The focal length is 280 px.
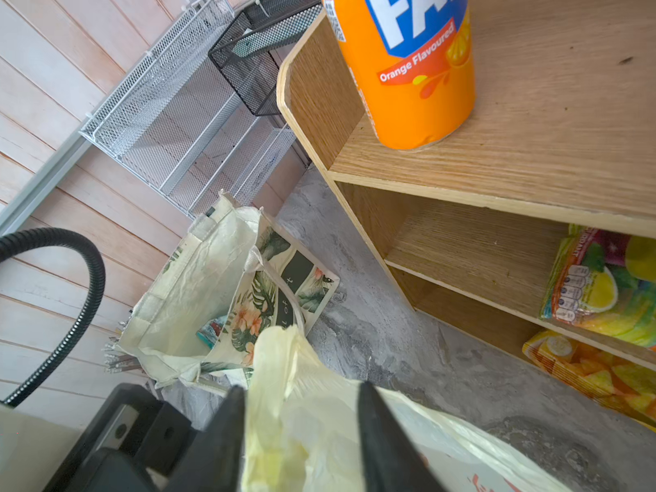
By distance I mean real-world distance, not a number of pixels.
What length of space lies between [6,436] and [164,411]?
81mm

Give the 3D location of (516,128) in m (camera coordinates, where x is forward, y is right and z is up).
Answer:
(0.171, 0.108, 0.064)

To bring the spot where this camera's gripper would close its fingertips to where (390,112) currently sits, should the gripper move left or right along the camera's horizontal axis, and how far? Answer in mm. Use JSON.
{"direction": "right", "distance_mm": 48}

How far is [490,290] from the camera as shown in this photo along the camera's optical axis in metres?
0.28

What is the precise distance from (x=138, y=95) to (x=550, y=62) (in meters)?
0.57

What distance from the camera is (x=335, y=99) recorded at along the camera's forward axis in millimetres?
218

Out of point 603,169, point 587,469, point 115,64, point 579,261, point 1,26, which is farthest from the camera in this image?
point 115,64

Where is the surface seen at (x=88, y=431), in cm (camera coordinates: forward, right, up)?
(12.2, -11.6, -8.4)

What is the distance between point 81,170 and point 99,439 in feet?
1.85

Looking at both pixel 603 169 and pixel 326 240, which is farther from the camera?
pixel 326 240

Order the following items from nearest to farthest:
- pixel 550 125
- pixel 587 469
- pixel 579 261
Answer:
pixel 550 125 < pixel 579 261 < pixel 587 469

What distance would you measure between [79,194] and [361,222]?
56.4cm

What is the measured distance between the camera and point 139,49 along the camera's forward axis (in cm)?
49.9

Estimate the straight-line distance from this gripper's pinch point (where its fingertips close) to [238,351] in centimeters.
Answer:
29.5

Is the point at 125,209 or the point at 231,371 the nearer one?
the point at 231,371

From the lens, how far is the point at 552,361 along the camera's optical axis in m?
0.35

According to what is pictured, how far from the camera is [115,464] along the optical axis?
108mm

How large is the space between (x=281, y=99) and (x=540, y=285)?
0.26 metres

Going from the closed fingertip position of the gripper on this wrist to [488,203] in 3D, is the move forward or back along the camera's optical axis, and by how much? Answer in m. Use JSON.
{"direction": "forward", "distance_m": 0.070}

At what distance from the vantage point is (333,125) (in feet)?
0.74

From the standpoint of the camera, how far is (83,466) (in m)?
0.11

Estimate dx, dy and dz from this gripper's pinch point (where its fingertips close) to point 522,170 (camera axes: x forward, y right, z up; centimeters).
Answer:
(6.3, 11.3, 8.7)

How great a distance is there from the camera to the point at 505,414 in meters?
0.37

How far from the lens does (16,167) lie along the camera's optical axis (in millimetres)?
418

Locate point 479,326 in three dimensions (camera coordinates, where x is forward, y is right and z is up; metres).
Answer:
(0.407, 0.206, -0.105)

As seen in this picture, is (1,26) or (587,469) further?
(1,26)

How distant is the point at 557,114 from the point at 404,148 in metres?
0.08
